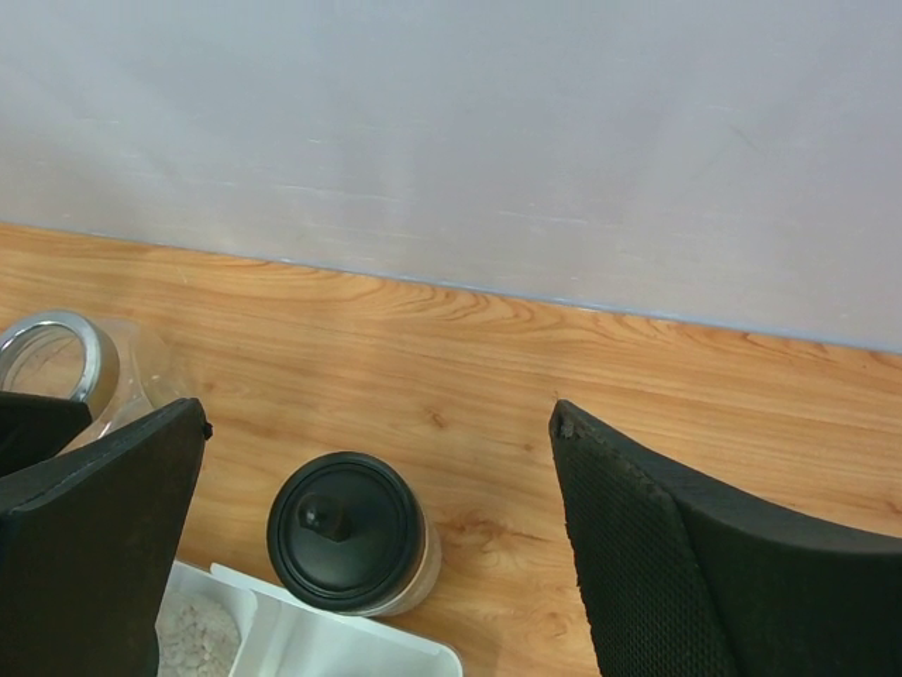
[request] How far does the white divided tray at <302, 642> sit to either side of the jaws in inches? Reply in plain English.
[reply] Just about 1.7 in to the left.
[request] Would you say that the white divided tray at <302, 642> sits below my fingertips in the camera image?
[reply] Yes.
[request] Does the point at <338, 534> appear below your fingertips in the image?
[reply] Yes.
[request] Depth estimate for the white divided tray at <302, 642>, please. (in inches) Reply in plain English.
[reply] I'd say 12.7 in.
